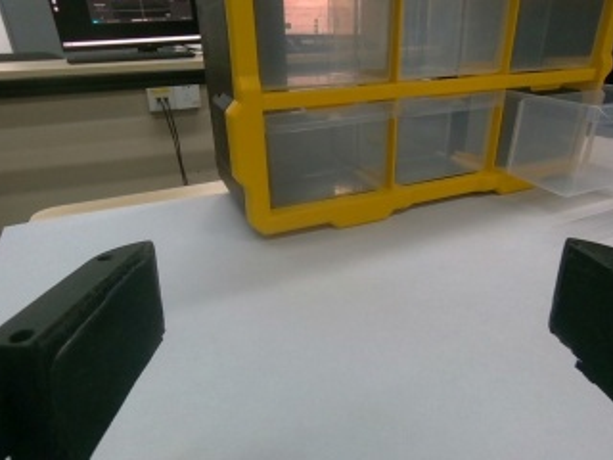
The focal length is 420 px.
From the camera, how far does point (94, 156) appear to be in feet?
4.795

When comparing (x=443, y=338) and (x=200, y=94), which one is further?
(x=200, y=94)

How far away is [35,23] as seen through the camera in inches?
80.81

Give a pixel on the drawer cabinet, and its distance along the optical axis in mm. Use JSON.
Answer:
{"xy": [407, 106], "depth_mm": 352}

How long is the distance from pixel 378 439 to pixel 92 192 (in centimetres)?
156.7

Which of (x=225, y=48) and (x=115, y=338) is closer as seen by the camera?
(x=115, y=338)

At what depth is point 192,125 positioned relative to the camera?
151.8 centimetres

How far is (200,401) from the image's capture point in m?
0.208

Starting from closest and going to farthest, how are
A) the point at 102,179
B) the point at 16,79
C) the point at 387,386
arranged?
the point at 387,386 < the point at 16,79 < the point at 102,179

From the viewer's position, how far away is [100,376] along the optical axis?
0.069 meters

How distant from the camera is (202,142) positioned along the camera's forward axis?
5.100 feet

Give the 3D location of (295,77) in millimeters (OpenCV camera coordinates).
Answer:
(-8, -117, 319)

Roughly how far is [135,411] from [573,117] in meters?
0.379

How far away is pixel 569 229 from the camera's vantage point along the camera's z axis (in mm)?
359

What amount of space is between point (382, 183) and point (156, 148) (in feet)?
4.306

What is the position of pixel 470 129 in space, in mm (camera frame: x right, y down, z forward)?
(160, -98, 401)

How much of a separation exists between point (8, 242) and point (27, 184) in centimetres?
128.1

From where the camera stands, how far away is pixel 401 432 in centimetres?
18.7
